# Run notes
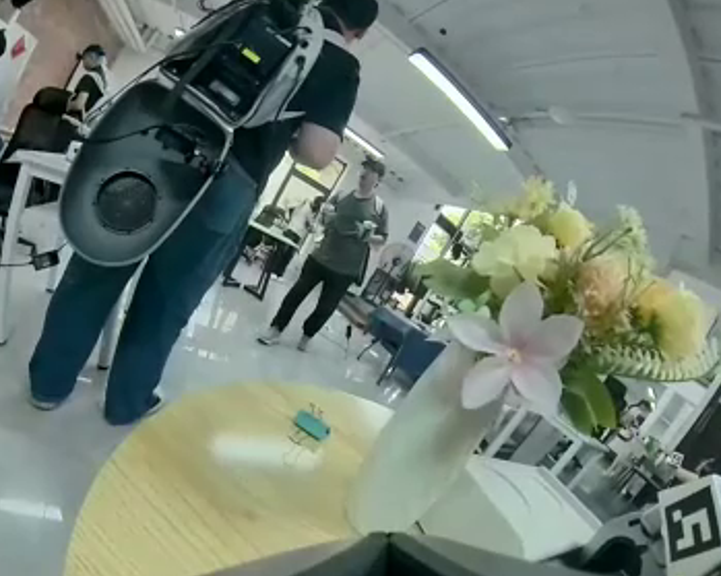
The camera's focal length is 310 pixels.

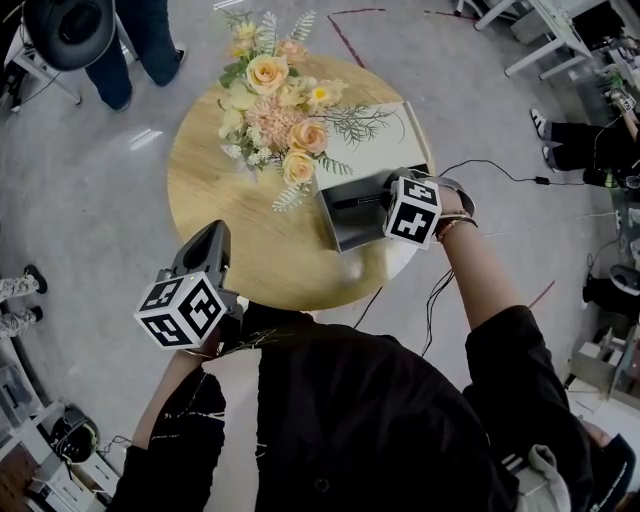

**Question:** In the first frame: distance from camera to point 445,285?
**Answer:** 8.7in.

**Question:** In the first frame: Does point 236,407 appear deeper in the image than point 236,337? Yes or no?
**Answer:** No.

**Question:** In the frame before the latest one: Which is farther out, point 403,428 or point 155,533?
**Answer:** Point 403,428.

